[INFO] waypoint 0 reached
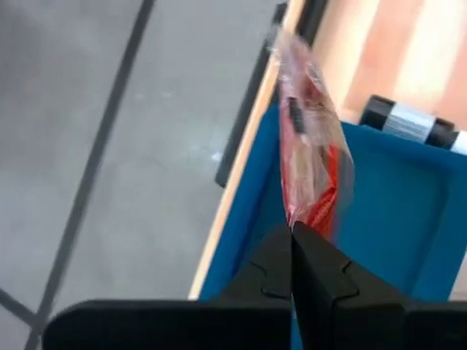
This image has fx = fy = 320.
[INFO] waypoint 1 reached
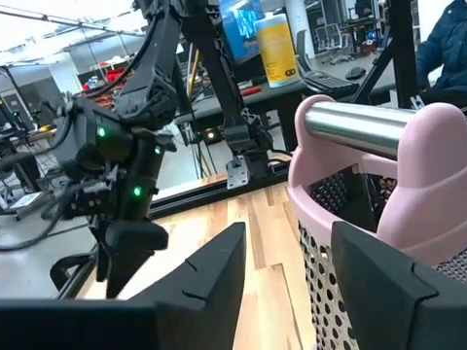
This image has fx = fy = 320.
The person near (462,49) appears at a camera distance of 1286 mm.
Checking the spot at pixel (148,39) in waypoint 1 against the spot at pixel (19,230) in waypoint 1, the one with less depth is the spot at pixel (148,39) in waypoint 1.
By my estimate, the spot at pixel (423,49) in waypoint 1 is 1505 mm from the camera.
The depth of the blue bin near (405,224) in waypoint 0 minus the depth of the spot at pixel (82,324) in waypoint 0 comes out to 250 mm.
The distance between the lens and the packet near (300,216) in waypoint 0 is 103 mm.
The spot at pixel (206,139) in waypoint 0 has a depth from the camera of 1349 mm.
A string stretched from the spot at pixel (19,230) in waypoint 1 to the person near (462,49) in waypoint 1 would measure 4312 mm.
